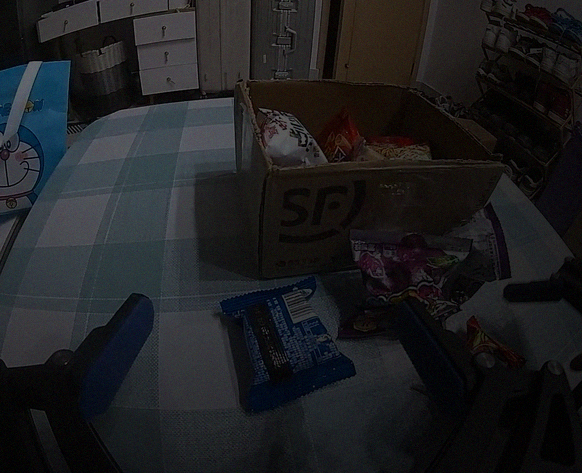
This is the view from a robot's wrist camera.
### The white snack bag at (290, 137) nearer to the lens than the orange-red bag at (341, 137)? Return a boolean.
true

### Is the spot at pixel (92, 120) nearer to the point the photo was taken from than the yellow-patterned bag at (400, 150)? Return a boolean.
false

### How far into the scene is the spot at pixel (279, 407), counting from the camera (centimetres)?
~20.4 centimetres

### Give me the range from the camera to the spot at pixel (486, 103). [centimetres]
~177.2 centimetres

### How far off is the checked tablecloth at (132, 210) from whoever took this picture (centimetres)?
~33.8 centimetres

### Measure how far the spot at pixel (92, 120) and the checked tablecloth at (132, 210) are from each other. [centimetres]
~217.9 centimetres

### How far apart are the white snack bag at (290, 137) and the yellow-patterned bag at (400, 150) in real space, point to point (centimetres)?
~15.1 centimetres

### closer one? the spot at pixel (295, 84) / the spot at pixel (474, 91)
the spot at pixel (295, 84)

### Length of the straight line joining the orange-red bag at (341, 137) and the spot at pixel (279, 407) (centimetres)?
~29.7 centimetres

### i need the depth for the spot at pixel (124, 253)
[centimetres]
~29.1 centimetres

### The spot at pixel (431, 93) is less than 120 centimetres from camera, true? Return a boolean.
false

